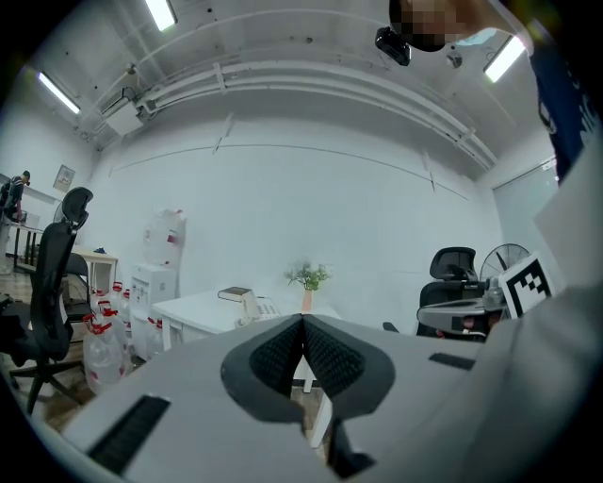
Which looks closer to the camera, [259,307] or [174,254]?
[259,307]

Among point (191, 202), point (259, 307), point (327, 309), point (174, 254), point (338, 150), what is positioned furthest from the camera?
point (338, 150)

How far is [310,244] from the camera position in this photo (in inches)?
43.39

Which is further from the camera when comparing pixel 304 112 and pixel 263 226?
pixel 304 112

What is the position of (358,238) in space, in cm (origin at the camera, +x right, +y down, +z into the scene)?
(48.4, -3.6, 111.9)

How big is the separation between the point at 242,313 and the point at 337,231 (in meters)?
0.886

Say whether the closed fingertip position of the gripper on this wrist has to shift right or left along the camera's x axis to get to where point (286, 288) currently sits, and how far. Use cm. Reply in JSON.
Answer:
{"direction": "left", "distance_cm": 10.5}

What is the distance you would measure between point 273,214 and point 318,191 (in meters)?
0.441

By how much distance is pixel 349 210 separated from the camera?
1159mm

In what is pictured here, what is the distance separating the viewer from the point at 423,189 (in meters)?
1.231

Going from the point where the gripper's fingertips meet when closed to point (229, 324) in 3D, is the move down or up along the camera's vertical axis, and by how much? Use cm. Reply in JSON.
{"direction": "down", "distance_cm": 26.8}

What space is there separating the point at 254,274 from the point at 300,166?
1029mm

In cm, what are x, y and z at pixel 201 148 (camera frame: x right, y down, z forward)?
(-115.1, -110.1, 128.4)

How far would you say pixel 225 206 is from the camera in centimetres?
115.0

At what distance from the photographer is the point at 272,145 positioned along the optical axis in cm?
127.7

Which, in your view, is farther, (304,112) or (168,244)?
(304,112)

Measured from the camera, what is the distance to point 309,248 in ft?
3.599

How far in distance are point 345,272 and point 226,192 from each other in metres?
1.235

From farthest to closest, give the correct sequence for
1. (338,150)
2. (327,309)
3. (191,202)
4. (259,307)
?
(338,150)
(191,202)
(327,309)
(259,307)

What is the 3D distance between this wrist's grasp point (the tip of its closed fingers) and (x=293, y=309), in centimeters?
81.1

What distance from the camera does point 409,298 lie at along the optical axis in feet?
3.388

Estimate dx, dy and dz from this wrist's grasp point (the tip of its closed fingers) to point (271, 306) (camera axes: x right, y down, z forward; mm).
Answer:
(-149, 269, 569)

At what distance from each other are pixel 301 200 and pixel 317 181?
23.6 centimetres

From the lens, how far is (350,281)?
105.9cm

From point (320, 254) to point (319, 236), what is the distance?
5.62 inches

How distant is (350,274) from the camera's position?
3.506 feet

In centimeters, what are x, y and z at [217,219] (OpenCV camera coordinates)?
(-71.8, -20.3, 112.9)
